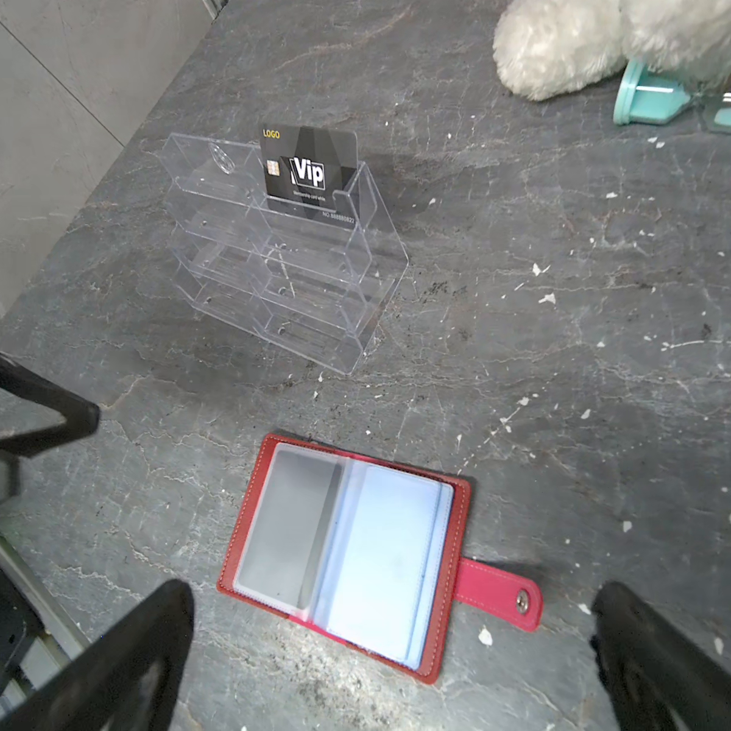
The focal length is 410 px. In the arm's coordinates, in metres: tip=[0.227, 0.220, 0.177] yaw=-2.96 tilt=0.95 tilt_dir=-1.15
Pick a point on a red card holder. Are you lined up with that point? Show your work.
Red card holder: at (471, 582)
Spot straight below the gripper: (480, 583)
Error right in the image ≈ -0.005 m
Error up in the image ≈ 0.001 m
Image right, in the arm's axes = (cos(yaw), sin(yaw)) = (cos(-2.96), sin(-2.96)) = (-0.984, -0.181)
Image up, in the arm's axes = (-sin(yaw), cos(yaw)) = (0.181, -0.984)
Move = error right × image right + error up × image up = -0.005 × (-0.984, -0.181) + 0.001 × (0.181, -0.984) = (0.005, 0.000) m
Target = tip + move = (0.227, 0.220) + (0.005, 0.000) = (0.232, 0.220) m
Length of the move = √(0.005² + 0.000²) = 0.005 m
Lined up (within 0.02 m)? 0.005 < 0.02, so yes
